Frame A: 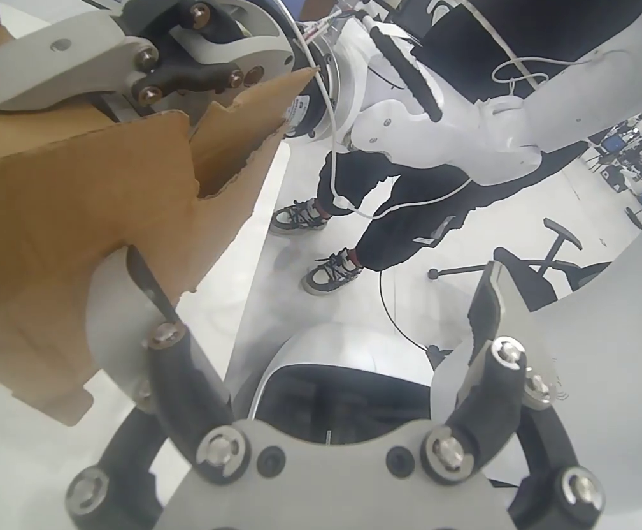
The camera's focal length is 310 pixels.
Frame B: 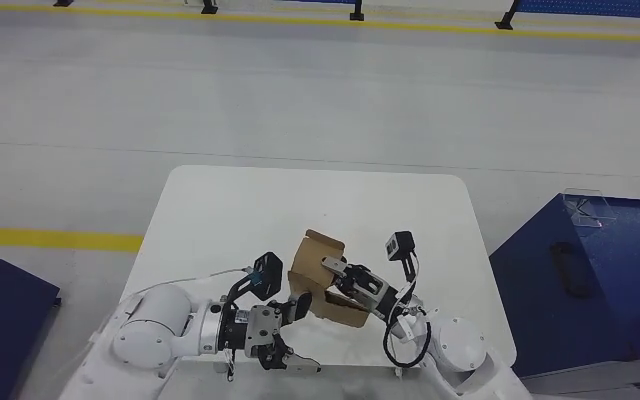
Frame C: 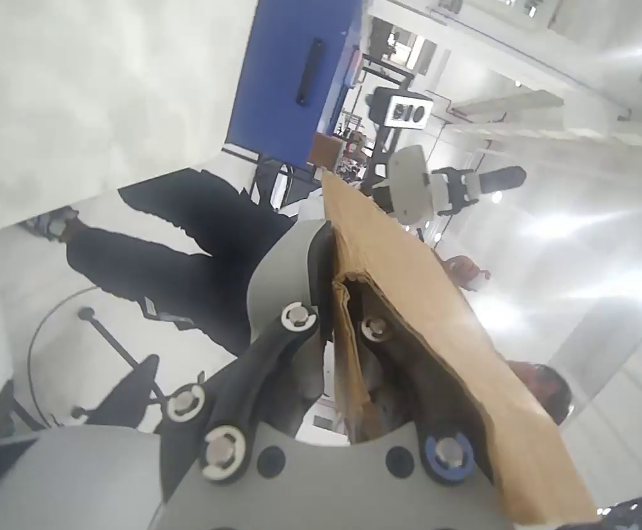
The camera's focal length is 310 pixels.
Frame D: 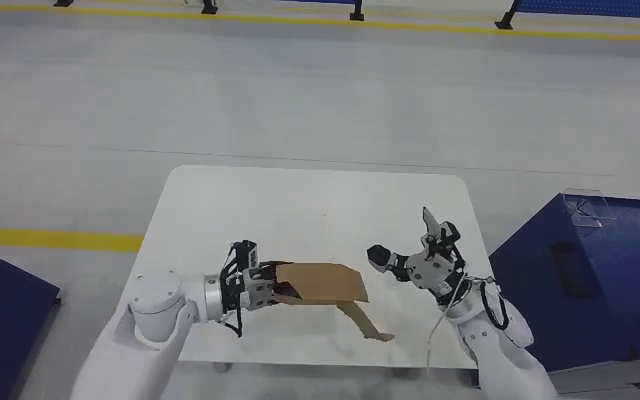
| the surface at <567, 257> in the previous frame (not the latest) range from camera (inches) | 197.5 |
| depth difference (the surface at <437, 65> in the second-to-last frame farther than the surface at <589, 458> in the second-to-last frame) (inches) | 85.2 |
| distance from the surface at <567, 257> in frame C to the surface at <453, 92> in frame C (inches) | 179.9 |
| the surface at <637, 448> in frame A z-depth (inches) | 8.6 |
